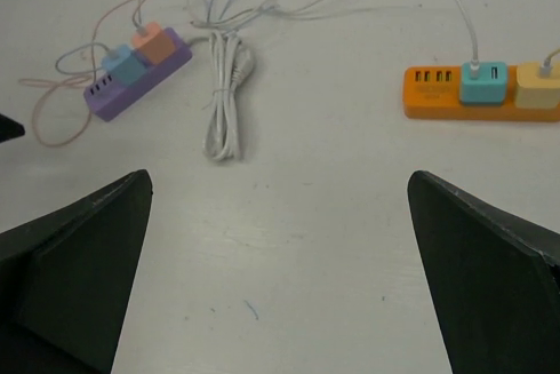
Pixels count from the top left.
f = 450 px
In the photo, is the light blue plug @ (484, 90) right or left of the purple power strip?
right
Estimate the width of the light blue plug: is it above 4 in?
no
Against the light blue plug as a reference, what is the depth of the purple power strip relative to the camera? Answer farther or closer.
farther
